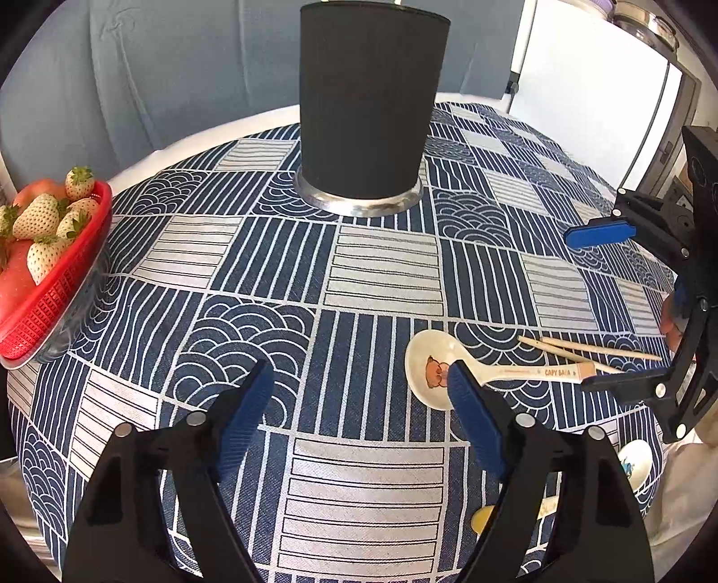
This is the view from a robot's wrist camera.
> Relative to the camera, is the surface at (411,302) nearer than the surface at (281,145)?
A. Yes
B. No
A
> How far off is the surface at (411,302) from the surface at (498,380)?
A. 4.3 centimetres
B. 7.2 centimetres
B
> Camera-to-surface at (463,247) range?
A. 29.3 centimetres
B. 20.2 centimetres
B
